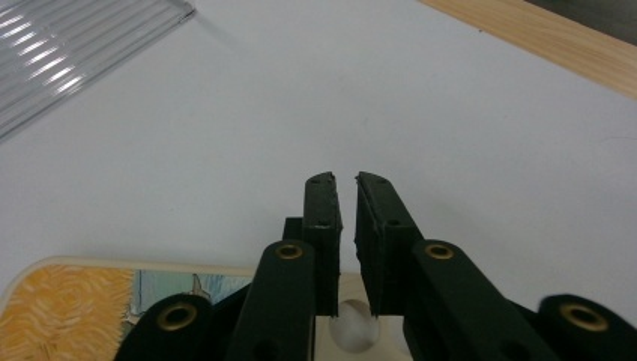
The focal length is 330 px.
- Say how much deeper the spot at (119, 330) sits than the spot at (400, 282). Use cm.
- 3.8 cm.
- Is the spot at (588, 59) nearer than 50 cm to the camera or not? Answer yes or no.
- yes
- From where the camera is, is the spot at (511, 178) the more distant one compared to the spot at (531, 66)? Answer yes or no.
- no
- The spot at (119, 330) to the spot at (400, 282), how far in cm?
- About 10.0 cm apart.
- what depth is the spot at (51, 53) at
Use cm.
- 18.4 cm from the camera.
